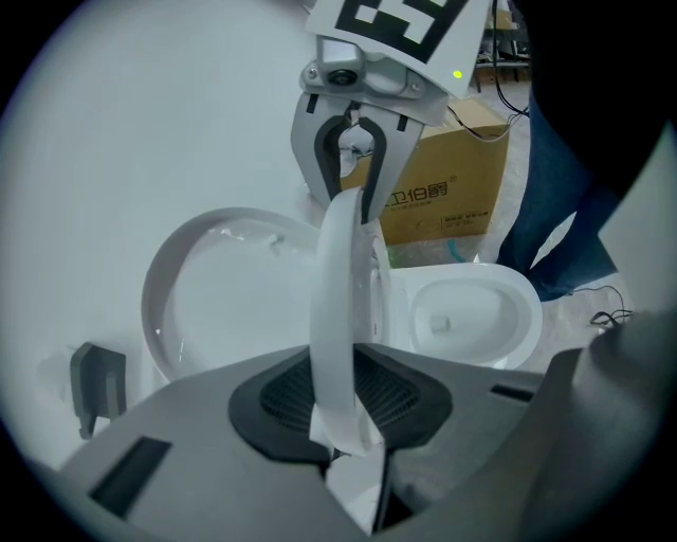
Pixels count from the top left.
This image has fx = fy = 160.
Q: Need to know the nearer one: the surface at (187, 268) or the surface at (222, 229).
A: the surface at (187, 268)
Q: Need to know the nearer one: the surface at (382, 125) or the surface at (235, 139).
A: the surface at (382, 125)
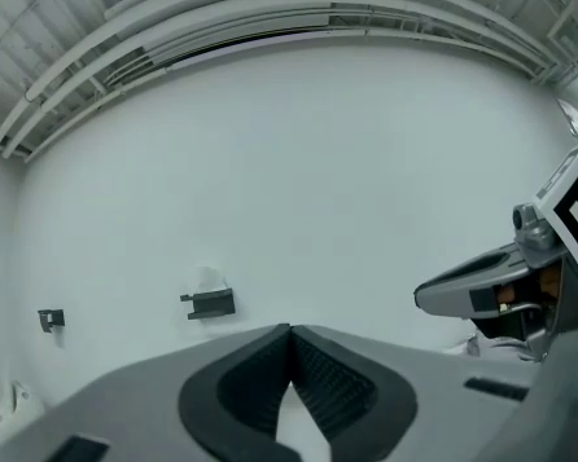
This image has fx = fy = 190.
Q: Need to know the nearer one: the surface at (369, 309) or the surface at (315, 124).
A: the surface at (369, 309)
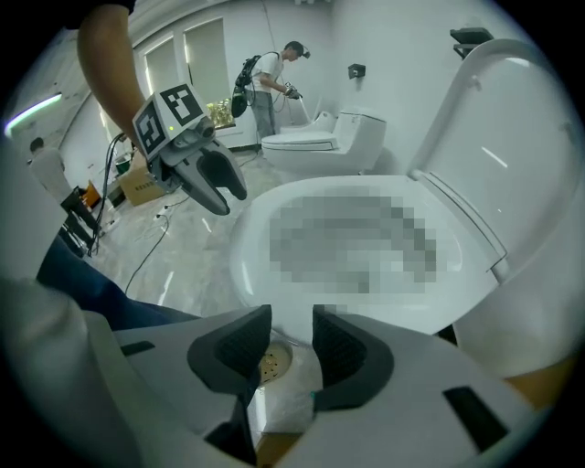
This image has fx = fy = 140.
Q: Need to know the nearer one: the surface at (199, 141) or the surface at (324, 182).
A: the surface at (199, 141)
